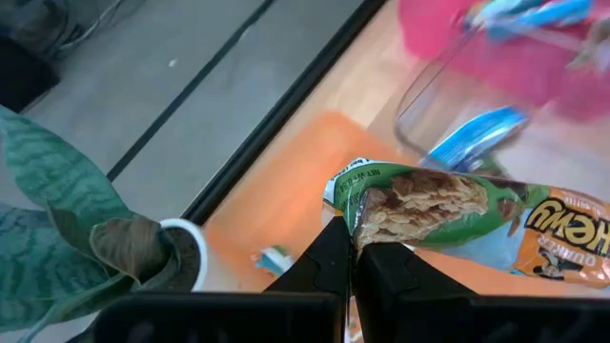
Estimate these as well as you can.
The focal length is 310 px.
Query: The green-and-tan wrapped granola bar at (457,219): more than 200 mm from the lens or not? True or false?
Result: false
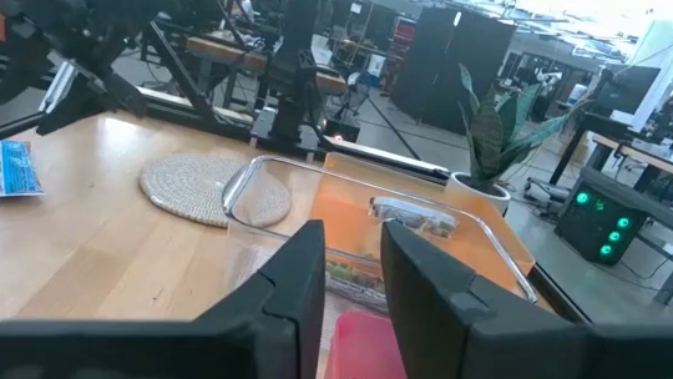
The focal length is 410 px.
Query: Point (623,49): more than 8000 mm from the lens or not? True or false?
Result: false
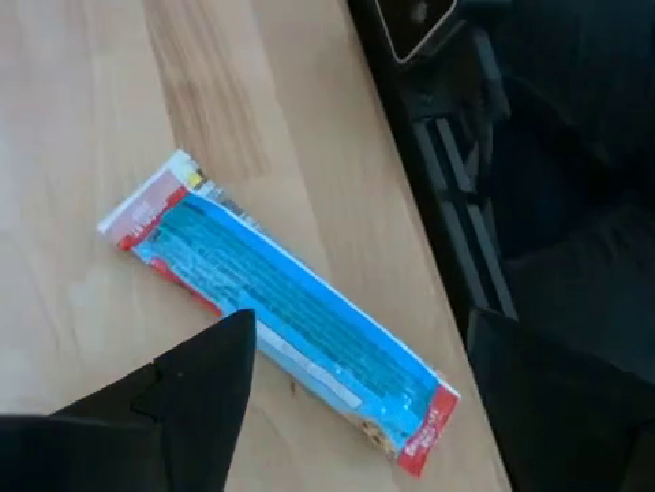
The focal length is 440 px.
Query: The bar at (276,325): more than 100 mm from the lens or not? True or false?
Result: true
